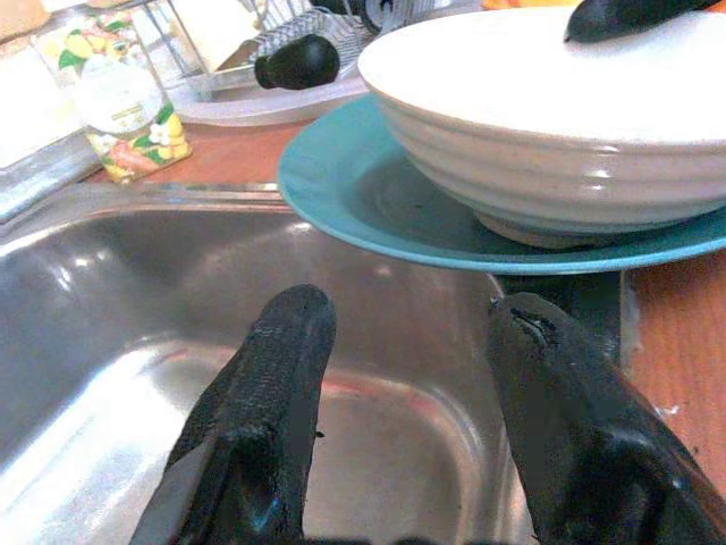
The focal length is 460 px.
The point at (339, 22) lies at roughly 21.2 inches from the camera.
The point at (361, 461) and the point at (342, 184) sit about 7.0 inches from each other.
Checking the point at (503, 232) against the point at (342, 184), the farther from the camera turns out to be the point at (342, 184).
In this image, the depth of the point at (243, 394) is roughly 2.6 inches.
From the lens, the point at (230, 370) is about 2.8 inches away.
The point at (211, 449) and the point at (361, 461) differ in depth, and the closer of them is the point at (211, 449).
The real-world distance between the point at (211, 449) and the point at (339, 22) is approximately 22.7 inches.
